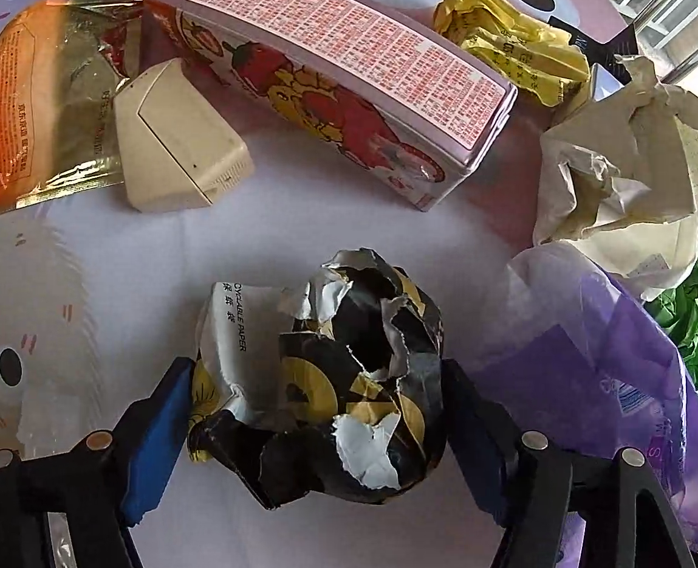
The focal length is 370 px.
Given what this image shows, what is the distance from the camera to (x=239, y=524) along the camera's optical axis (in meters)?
0.109

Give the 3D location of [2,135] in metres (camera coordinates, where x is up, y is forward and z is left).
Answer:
(0.065, 0.100, 0.149)

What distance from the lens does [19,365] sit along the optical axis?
4.05 inches

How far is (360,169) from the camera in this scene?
0.129 m

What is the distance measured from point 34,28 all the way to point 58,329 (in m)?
0.143

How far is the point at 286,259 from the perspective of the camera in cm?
12.2

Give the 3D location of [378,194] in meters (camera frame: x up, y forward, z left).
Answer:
(0.031, 0.129, -0.011)

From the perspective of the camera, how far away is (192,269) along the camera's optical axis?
11.7 centimetres

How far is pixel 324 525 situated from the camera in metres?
0.113

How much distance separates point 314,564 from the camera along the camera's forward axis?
11.1 cm

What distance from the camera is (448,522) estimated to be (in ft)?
0.389

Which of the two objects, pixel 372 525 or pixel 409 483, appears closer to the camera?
pixel 409 483

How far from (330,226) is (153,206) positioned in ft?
0.203

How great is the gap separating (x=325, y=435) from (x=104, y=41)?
0.185 meters

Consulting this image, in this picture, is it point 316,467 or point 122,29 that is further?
point 122,29

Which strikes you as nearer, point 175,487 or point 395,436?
point 395,436

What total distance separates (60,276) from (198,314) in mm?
60

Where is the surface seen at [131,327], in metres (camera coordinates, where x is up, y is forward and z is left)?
(-0.015, 0.112, 0.074)

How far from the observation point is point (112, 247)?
0.114 m

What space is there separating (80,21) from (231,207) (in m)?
0.133

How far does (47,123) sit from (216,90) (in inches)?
3.09
